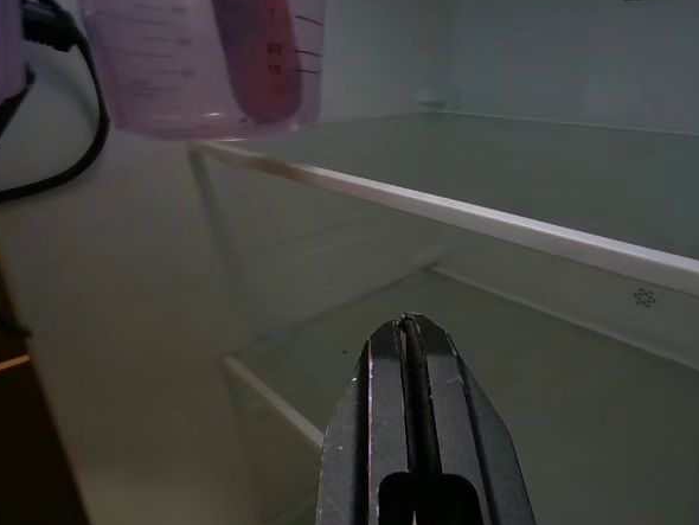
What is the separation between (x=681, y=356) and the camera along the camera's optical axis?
1.292 feet

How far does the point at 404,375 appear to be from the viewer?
0.086 m

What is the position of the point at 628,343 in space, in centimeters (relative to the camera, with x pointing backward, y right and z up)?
(-41.8, 24.6, -7.1)

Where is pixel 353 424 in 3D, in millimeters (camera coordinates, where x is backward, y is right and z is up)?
(-76, 1, -25)

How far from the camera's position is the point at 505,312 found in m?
0.481

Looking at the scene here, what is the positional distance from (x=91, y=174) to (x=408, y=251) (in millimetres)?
331

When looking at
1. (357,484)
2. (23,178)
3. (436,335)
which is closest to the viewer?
(357,484)

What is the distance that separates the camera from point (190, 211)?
0.372m

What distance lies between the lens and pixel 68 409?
14.31 inches

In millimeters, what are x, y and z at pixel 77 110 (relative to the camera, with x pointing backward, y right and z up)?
(-304, -171, 96)

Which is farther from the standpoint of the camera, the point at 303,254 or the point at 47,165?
the point at 303,254

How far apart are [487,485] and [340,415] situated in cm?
2.4

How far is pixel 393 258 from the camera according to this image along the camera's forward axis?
53.5 cm

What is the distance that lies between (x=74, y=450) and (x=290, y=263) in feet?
0.735

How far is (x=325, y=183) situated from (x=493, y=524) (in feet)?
0.604

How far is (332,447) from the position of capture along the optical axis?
2.89 inches

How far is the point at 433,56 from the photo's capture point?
0.494 meters

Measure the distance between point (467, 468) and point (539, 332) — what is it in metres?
0.413

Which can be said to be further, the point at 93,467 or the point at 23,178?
the point at 93,467

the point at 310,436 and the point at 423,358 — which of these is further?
the point at 310,436

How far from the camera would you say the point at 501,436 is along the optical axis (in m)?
0.073

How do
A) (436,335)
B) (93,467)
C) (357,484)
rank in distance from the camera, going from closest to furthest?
(357,484)
(436,335)
(93,467)

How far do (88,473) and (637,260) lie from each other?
0.422m
